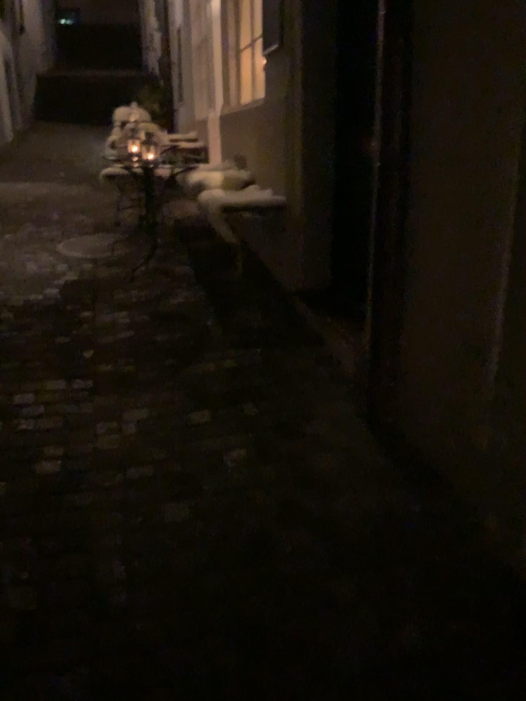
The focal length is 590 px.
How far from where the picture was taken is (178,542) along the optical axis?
1.78 metres

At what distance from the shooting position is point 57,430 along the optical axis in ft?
7.69

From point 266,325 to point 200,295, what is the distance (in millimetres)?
675

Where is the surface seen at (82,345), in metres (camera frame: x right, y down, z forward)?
(-0.94, 0.01, 3.09)

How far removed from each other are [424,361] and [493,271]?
0.51 meters

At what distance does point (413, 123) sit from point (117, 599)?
66.3 inches

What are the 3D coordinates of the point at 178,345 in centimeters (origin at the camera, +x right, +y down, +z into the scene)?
(-44, 1, 307)

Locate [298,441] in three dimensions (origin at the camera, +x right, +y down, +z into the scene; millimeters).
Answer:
(139, 372, 2236)

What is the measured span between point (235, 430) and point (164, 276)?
6.69 feet

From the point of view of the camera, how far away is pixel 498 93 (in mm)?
1476

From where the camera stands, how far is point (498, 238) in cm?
152

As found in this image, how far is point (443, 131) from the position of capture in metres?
1.74

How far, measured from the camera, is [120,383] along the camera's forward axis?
2707 mm

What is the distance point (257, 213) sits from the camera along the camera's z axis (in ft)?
12.9

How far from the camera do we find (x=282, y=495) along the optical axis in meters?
1.96

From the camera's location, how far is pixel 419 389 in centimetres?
206

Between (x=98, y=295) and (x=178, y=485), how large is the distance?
2080mm
